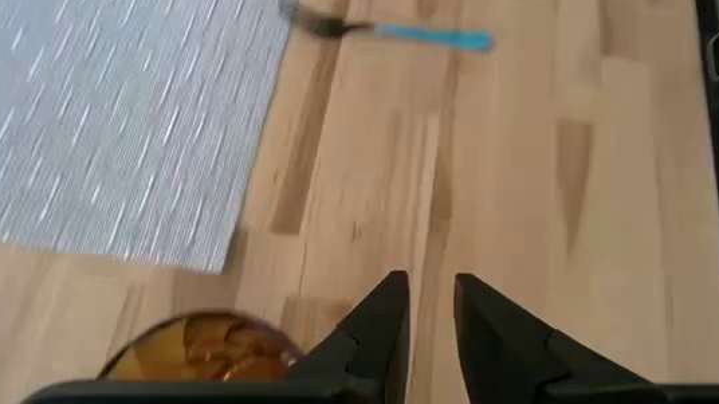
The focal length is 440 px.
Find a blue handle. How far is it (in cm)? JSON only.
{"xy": [468, 40], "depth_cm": 37.3}
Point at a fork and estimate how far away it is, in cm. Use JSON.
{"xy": [325, 26], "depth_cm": 35.7}
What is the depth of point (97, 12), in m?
0.331
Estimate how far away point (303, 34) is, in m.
0.351
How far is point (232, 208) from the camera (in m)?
0.302
